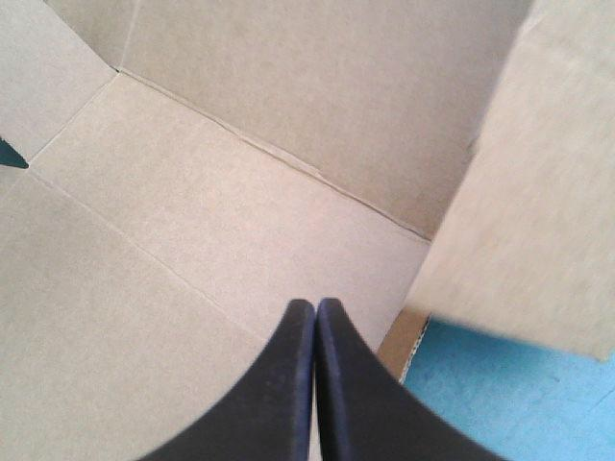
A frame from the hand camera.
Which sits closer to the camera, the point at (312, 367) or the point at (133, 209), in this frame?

The nearer one is the point at (312, 367).

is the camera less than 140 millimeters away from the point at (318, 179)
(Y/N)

N.

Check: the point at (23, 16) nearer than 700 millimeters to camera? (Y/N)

Y.

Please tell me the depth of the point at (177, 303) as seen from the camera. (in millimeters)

The point at (177, 303) sits about 289 millimeters away.

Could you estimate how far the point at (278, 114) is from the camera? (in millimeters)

325 millimeters from the camera.

